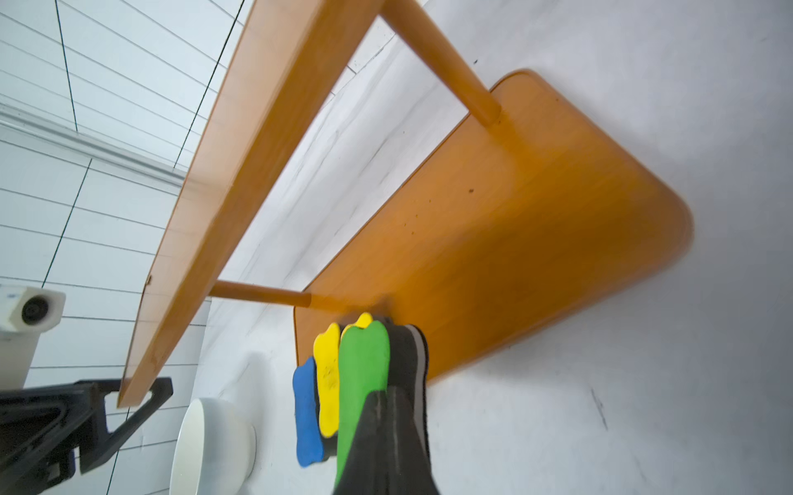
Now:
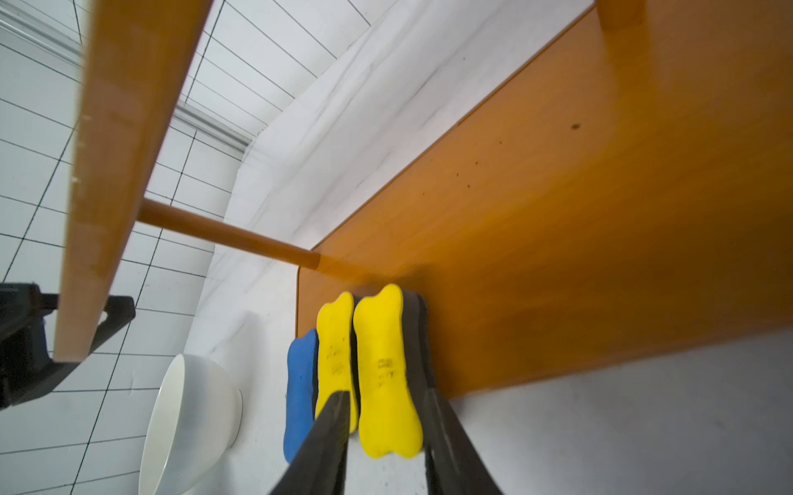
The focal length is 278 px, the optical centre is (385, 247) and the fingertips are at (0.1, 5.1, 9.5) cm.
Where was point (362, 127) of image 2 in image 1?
[335, 184]
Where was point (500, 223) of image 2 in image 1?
[434, 260]
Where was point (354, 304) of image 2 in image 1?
[340, 331]
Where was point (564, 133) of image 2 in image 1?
[465, 195]
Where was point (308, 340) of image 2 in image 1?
[307, 366]
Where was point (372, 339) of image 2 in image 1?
[359, 356]
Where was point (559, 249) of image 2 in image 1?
[469, 276]
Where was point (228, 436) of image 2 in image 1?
[246, 466]
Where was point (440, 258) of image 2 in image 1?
[398, 288]
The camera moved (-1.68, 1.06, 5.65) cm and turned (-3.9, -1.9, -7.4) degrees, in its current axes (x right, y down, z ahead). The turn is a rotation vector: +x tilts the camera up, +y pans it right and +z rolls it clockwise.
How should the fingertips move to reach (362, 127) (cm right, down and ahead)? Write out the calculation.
In image 1: (335, 184)
Lens distortion: small, but non-square pixels can throw off triangulation
Depth by eye: about 28.0 cm
Right of the camera: about -2.3 cm
Down from the camera: about -11.3 cm
From the fingertips = (right, down, depth) - fingertips = (-2.3, -11.3, 28.0) - (0.1, 5.1, 9.5) = (-2.4, -16.4, 18.5) cm
Is that point where the fingertips would close? no
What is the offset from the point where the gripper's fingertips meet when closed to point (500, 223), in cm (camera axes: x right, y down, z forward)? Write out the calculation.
In image 1: (434, 260)
Lens distortion: small
Without the rotation = (434, 260) rotated by (3.9, 1.9, 7.4) degrees = (443, 248)
Shift in x = 443 - 500 = -57 px
Pixels from centre = 443 - 385 = 58 px
Depth = (focal length * move right - pixels from centre * move ahead) / shift = (278 * (-1.68) - 58 * 5.65) / (-57) = (-467.04 - 327.7) / (-57) = -794.74 / (-57) = 13.9 cm
Right of the camera = (x - centre x) * depth / focal length = (500 - 385) * 13.9 / 278 = 5.8 cm
Down from the camera = (y - centre y) * depth / focal length = (223 - 247) * 13.9 / 278 = -1.2 cm
From the fingertips = (right, down, depth) - fingertips = (5.8, -1.2, 13.9) - (0.1, 5.1, 9.5) = (5.7, -6.3, 4.4) cm
Is that point where the fingertips would close? no
